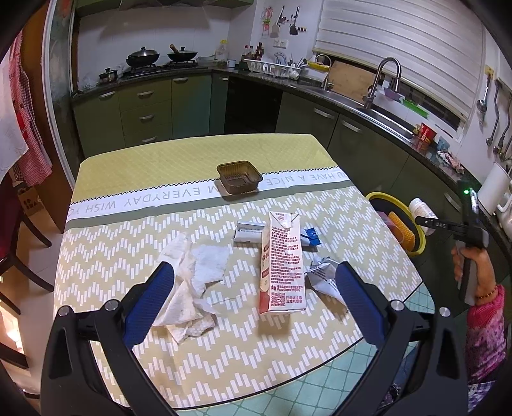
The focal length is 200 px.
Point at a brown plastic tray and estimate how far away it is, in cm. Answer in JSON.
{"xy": [239, 177], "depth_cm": 36.1}
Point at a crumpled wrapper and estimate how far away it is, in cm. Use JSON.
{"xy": [323, 278], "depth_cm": 23.4}
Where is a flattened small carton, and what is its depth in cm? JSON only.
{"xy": [250, 232], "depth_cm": 26.9}
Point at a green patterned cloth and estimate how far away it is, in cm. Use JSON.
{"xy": [224, 352], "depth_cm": 17.1}
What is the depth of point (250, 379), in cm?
15.1
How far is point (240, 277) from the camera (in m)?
0.242
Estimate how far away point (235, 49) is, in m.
1.683
